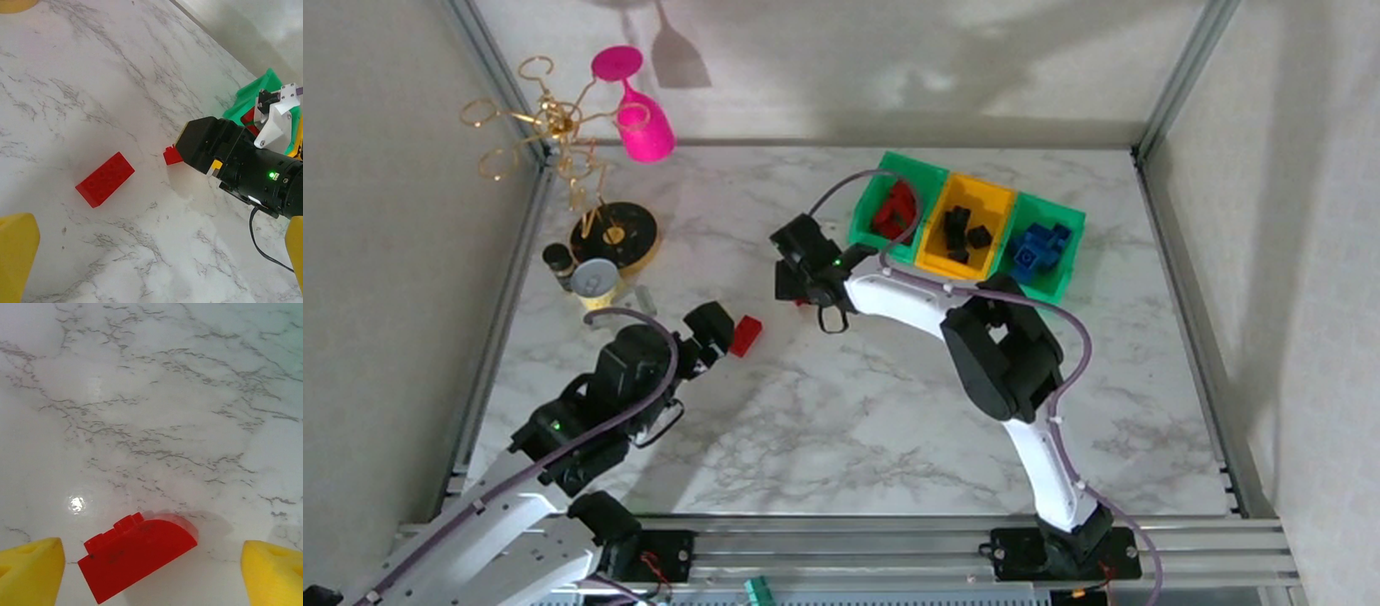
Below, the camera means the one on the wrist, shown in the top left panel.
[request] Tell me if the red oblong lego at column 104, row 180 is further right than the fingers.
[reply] No.
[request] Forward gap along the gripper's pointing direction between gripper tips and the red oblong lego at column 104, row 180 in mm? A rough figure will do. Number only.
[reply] 152
